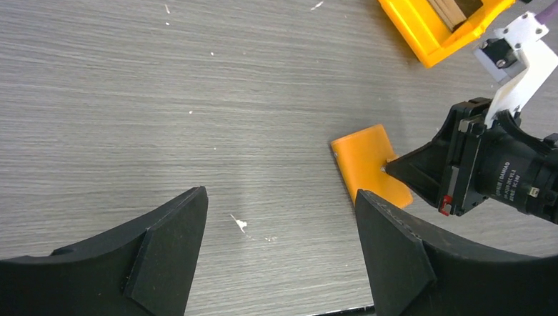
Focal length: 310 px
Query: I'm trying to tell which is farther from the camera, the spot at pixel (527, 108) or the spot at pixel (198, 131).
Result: I think the spot at pixel (527, 108).
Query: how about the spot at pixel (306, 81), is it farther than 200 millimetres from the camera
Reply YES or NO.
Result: YES.
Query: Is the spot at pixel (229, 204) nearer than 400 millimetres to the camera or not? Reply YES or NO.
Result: YES.
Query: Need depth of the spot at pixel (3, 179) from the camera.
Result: About 266 millimetres from the camera.
